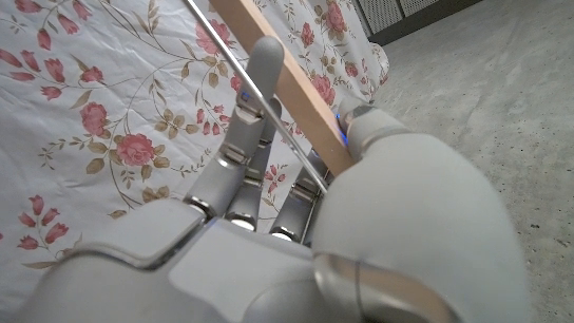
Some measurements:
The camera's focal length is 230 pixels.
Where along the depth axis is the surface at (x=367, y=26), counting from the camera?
55.1 inches

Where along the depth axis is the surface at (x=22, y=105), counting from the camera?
12.5 inches

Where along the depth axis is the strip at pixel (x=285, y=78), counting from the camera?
4.8 inches

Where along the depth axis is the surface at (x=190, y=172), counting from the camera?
17.1 inches

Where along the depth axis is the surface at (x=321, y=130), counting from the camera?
4.7 inches

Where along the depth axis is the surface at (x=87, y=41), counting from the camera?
13.9 inches

